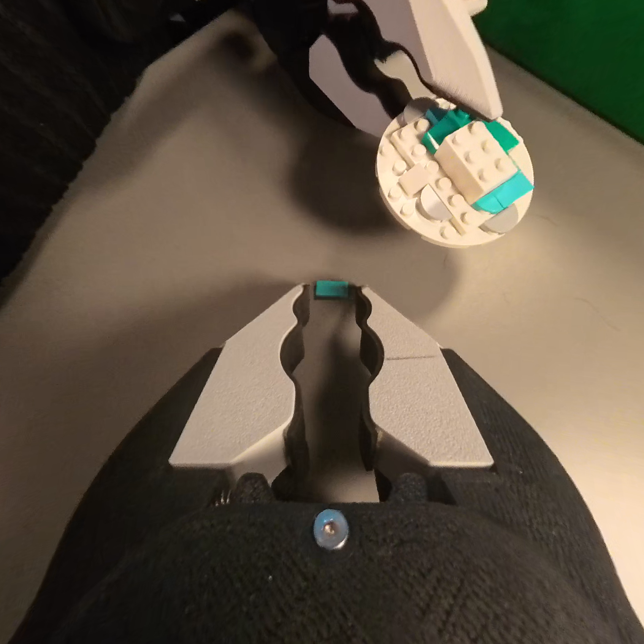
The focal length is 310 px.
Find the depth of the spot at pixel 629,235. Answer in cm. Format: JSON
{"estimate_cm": 14.9}
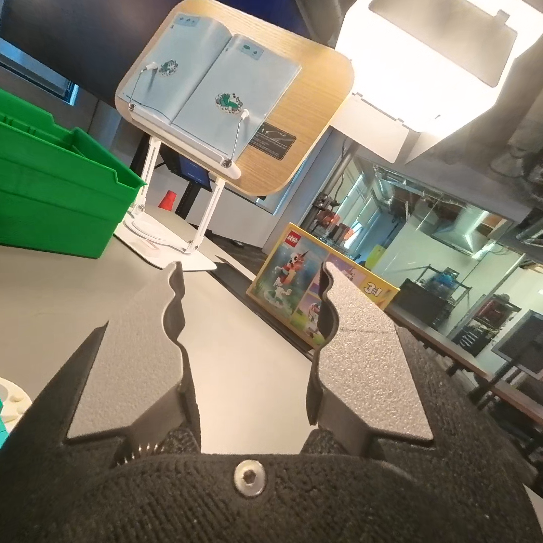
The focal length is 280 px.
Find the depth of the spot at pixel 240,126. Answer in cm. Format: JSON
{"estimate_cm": 40.9}
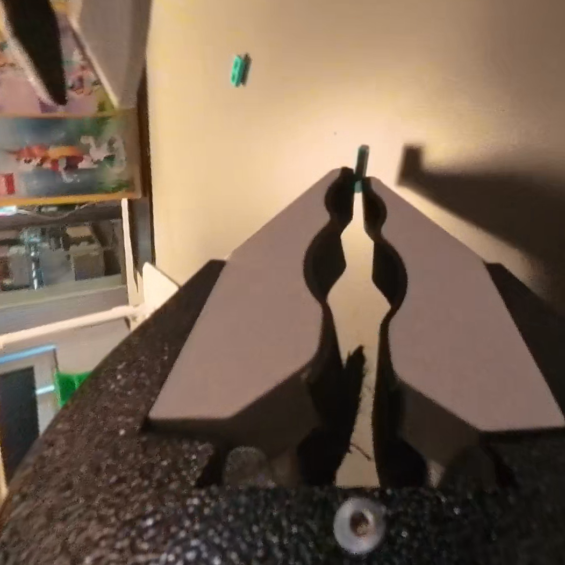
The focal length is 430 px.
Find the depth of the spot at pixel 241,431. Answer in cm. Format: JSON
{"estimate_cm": 6.9}
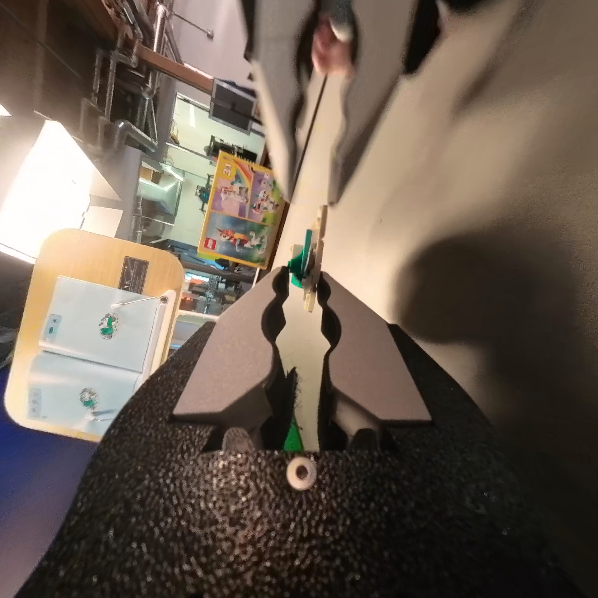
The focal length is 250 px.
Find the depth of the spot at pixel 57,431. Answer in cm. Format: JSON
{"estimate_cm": 42.0}
